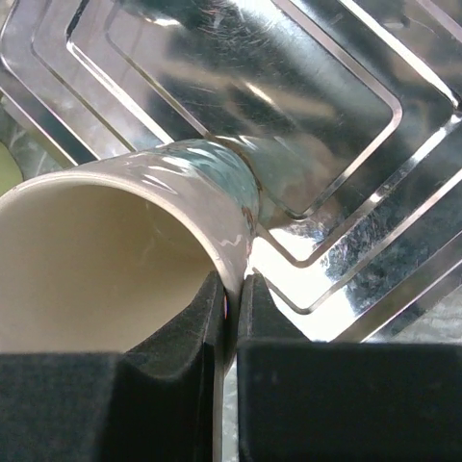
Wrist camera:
Relative position in the image: is the mug at pixel <102, 241> right or left of the metal tray at pixel <423, 117>?
Answer: Left.
To get to the mug at pixel <102, 241>, does the metal tray at pixel <423, 117> need to travel up or down in the frame?
Answer: Down.
